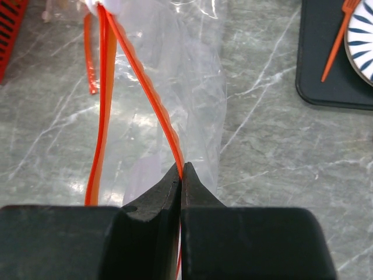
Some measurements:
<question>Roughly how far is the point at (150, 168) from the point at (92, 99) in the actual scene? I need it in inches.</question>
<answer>It comes to 6.7 inches.</answer>
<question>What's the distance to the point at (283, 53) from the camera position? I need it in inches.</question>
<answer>16.2 inches, roughly.</answer>
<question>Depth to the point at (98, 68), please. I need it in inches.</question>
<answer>About 16.9 inches.</answer>
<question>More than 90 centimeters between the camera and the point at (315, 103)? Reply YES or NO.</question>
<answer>NO</answer>
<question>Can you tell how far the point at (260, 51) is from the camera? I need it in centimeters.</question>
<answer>About 41.4 centimeters.</answer>
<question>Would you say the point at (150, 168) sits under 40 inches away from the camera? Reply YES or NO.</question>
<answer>YES</answer>
